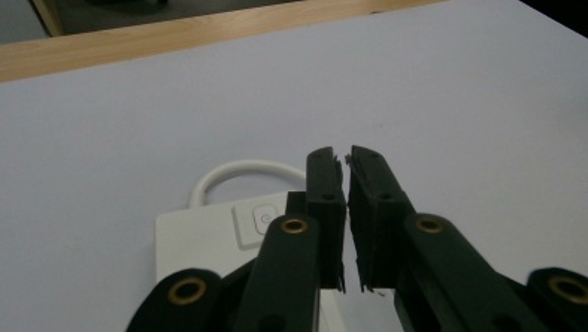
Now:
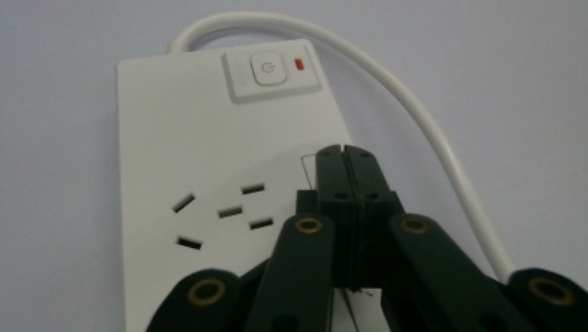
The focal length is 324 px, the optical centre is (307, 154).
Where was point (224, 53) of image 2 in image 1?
[233, 206]
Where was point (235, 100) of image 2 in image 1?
[241, 247]
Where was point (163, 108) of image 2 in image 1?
[188, 255]
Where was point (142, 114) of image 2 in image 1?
[173, 261]
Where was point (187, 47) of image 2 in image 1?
[203, 193]
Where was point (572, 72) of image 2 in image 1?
[503, 198]
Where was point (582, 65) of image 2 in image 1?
[511, 191]
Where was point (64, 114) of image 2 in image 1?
[107, 251]
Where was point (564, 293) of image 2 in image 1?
on the gripper
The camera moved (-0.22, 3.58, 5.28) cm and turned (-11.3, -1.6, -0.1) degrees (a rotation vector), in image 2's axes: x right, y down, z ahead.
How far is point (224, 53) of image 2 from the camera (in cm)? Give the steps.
In image 1: (233, 206)
Lens distortion: small
Corrected for the turn = (233, 206) rotated by (11.3, 1.6, 0.1) degrees = (243, 141)
Disparity in y = 141 - 53 = 88 px
Pixels from centre = 141 - 154 = -13 px
Depth = (focal length × move down - pixels from centre × move ahead) / disparity = (324 × 3.58 - (-13) × 5.28) / 88 = (1159.92 - (-68.64)) / 88 = 1228.56 / 88 = 14.0 cm
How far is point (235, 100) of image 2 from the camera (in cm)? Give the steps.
In image 1: (241, 247)
Lens distortion: small
Corrected for the turn = (241, 247) rotated by (11.3, 1.6, 0.1) degrees = (252, 180)
Disparity in y = 180 - 100 = 80 px
Pixels from centre = 180 - 154 = 26 px
Depth = (focal length × move down - pixels from centre × move ahead) / disparity = (324 × 3.58 - 26 × 5.28) / 80 = (1159.92 - 137.28) / 80 = 1022.64 / 80 = 12.8 cm
